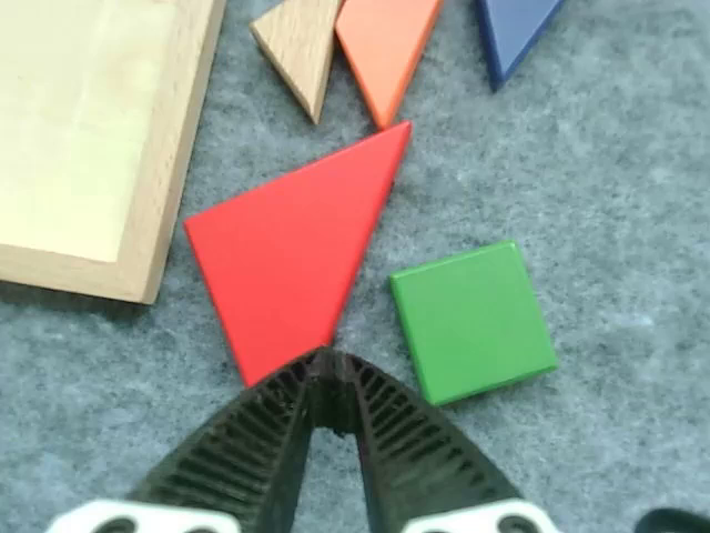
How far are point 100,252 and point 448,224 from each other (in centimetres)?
9.6

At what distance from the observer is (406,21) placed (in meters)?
0.14

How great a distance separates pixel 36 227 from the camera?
138mm

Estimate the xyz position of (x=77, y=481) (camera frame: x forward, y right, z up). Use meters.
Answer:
(0.130, -0.076, -0.056)

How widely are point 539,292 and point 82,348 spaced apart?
0.12 meters

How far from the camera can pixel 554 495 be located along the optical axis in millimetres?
130

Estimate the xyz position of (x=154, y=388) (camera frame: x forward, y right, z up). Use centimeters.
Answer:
(13.4, -5.7, -3.2)

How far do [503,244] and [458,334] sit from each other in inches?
1.04

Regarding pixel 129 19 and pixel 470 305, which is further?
pixel 129 19

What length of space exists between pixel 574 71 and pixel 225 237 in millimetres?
110

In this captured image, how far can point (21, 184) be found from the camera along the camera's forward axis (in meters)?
0.14

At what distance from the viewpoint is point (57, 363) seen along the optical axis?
13.5cm

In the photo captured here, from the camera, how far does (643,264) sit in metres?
0.14

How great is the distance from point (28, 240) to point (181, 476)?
9.5 centimetres

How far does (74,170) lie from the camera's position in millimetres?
141

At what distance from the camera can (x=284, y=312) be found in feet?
0.42

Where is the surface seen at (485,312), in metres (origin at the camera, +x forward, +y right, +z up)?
(0.128, 0.030, -0.012)

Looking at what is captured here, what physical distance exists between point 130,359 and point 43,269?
3.2 centimetres

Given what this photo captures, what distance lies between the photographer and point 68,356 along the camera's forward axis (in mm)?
135
